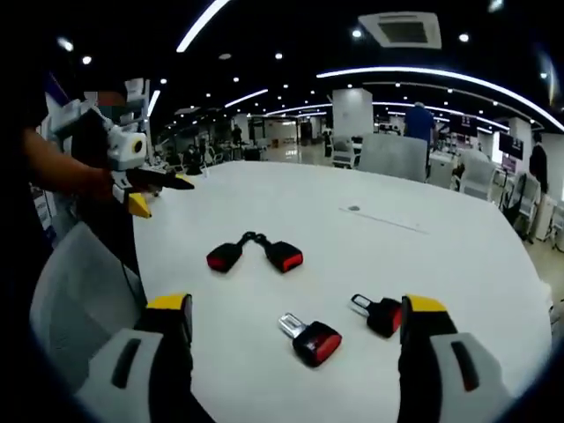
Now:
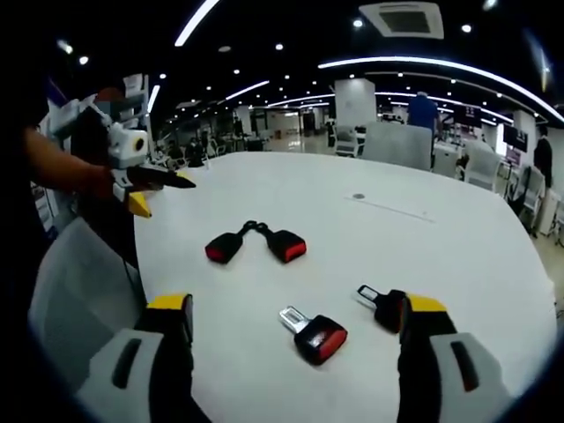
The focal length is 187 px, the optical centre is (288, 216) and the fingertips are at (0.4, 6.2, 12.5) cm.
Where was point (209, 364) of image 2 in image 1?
[208, 366]
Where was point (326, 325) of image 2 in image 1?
[322, 330]
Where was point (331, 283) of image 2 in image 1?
[327, 292]
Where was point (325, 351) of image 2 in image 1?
[321, 354]
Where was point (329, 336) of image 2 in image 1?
[324, 340]
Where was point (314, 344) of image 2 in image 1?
[311, 347]
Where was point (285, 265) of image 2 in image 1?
[283, 275]
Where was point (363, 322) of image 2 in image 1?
[356, 328]
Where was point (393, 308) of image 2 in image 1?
[385, 315]
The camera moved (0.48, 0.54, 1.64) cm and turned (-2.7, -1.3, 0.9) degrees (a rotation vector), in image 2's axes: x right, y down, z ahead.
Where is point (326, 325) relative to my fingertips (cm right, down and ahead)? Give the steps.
In image 1: (322, 330)
Lens distortion: too large to triangulate
Depth by eye ≈ 18.0 cm
Right of the camera ≈ 4.3 cm
Down from the camera ≈ 12.3 cm
From the fingertips = (right, down, depth) - fingertips = (4.3, 12.3, 18.0) - (0.4, 6.2, 12.5) = (3.9, 6.1, 5.5) cm
Is that point where the fingertips would close? no
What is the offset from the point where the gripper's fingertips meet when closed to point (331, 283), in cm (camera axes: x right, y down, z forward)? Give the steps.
In image 1: (327, 292)
Lens distortion: small
Without the rotation = (327, 292) rotated by (2.7, 1.3, -0.9) degrees = (332, 282)
Disparity in x = 332 - 331 = 1 px, too small to triangulate
Depth by eye ≈ 27.4 cm
Right of the camera ≈ 6.8 cm
Down from the camera ≈ 10.6 cm
From the fingertips = (right, down, depth) - fingertips = (6.8, 10.6, 27.4) - (0.4, 6.2, 12.5) = (6.4, 4.4, 14.9) cm
Is that point where the fingertips would close? no
